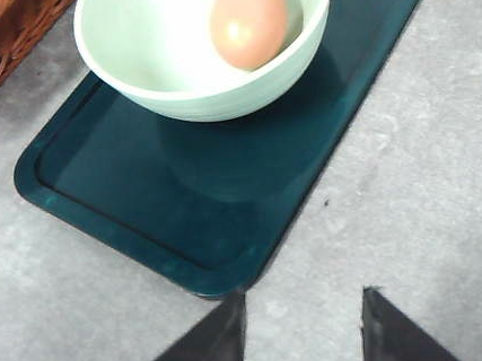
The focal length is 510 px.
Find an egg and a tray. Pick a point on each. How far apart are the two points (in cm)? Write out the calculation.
Egg: at (248, 18), depth: about 26.9 cm
Tray: at (198, 201), depth: about 27.3 cm
Offset across the image: about 10.0 cm
Depth offset = 27.3 - 26.9 = 0.4 cm
Distance = sqrt(offset across the image^2 + depth offset^2) = sqrt(10.0^2 + 0.4^2) = 10.0 cm
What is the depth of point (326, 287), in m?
0.246
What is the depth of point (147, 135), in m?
0.297
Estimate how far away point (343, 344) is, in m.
0.234
